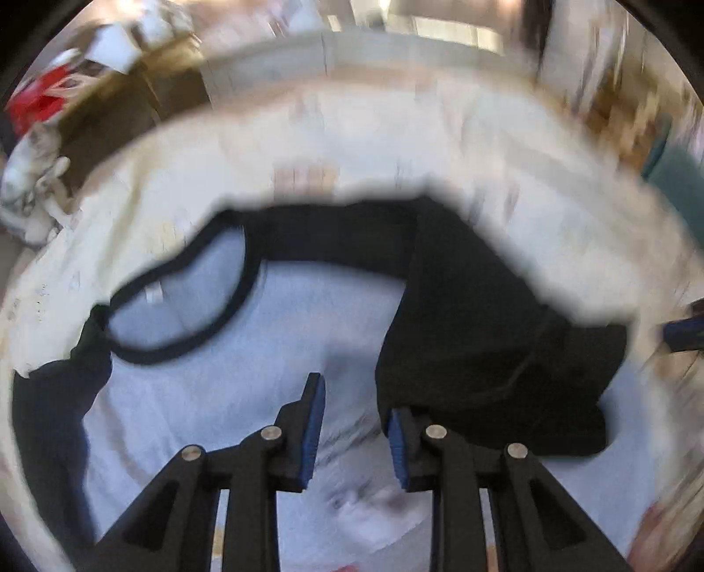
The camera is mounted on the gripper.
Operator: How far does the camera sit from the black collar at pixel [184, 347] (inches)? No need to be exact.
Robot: 6 inches
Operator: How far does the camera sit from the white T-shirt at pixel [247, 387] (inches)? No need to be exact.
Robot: 6 inches
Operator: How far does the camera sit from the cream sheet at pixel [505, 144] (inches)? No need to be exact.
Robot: 10 inches
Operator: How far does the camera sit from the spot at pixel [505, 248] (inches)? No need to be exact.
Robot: 8 inches
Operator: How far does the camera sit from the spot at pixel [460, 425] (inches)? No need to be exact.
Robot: 5 inches
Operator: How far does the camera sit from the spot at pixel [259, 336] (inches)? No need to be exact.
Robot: 6 inches
